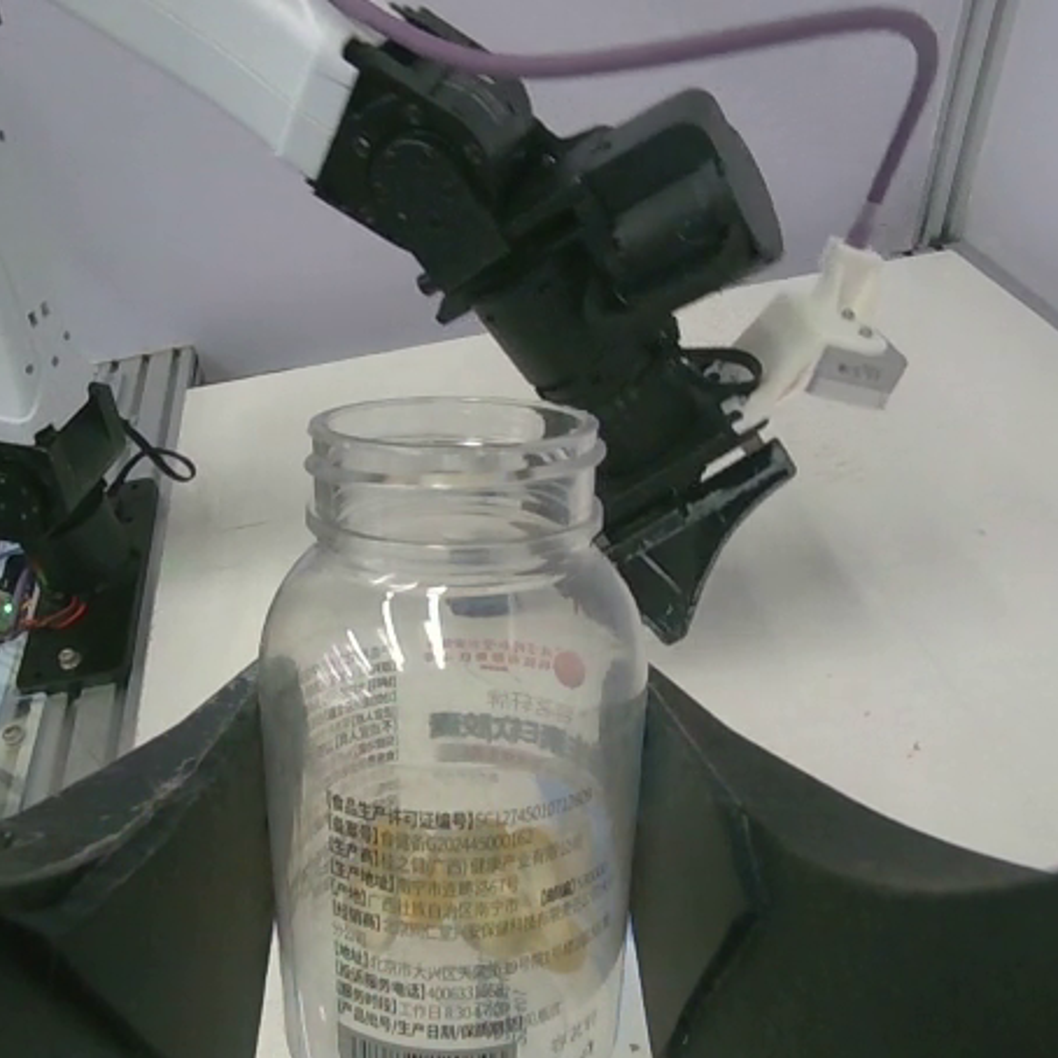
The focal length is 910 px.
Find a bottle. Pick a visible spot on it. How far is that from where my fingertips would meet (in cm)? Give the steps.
Where the fingertips would meet: at (456, 673), depth ≈ 14.9 cm
Bottle: at (453, 662), depth ≈ 10.4 cm
Ahead = object depth - fingertip depth = 10.4 - 14.9 = -4.5 cm
Right of the fingertips ≈ 0.0 cm
Down from the fingertips ≈ -0.7 cm
Distance = sqrt(ahead^2 + right^2 + down^2) = sqrt((-4.5)^2 + 0.0^2 + (-0.7)^2) = 4.6 cm
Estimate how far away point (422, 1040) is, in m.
0.11
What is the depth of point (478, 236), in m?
0.34
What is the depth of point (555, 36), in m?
0.73
